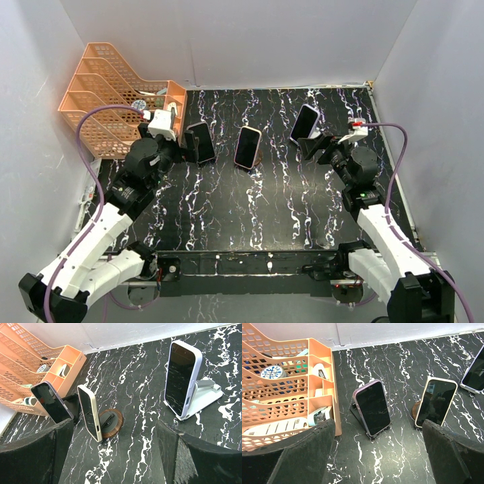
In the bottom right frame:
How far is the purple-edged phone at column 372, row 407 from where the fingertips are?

The distance from the fingertips to the purple-edged phone at column 372, row 407 is 7.9 inches.

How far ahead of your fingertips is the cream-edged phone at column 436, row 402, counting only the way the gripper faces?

Counting only the direction the gripper points, the cream-edged phone at column 436, row 402 is ahead of the jaw tips by 6.6 inches.

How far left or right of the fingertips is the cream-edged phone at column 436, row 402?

To line the gripper up with the cream-edged phone at column 436, row 402, it needs to move 5.8 inches to the right.

